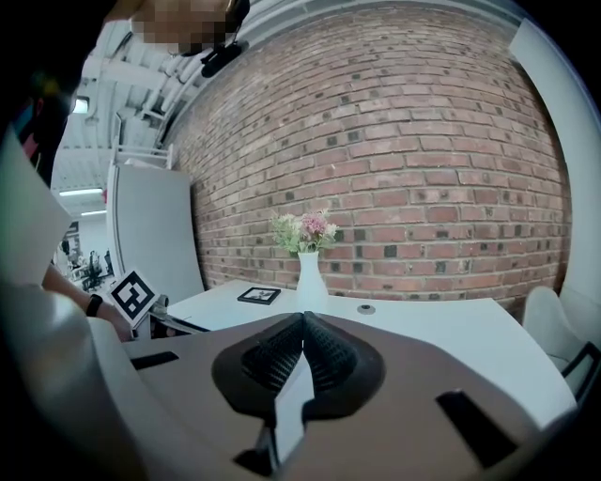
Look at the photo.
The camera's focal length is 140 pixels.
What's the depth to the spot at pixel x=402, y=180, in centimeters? 39.2 centimeters
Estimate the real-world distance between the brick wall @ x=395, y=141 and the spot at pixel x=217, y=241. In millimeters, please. 1079 millimeters
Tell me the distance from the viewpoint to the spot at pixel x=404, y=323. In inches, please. 12.5 inches
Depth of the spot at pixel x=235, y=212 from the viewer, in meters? 0.746 meters
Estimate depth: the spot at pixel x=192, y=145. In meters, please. 0.919 meters
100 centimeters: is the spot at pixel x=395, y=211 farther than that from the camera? no
